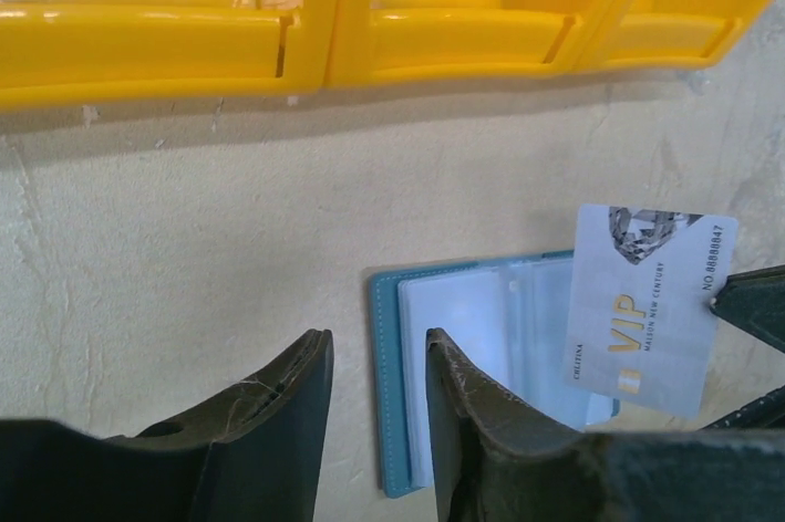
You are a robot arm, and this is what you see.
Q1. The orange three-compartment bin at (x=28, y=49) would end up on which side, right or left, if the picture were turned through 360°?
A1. left

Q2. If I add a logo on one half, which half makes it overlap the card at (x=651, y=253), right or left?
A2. right

